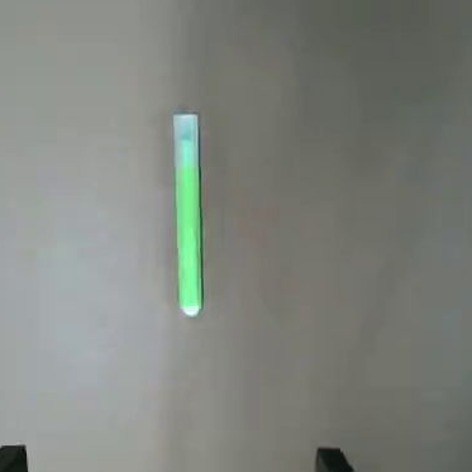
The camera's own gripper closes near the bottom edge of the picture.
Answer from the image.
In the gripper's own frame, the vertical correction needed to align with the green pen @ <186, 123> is 0.14 m up.
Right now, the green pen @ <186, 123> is 0.23 m from the gripper tips.
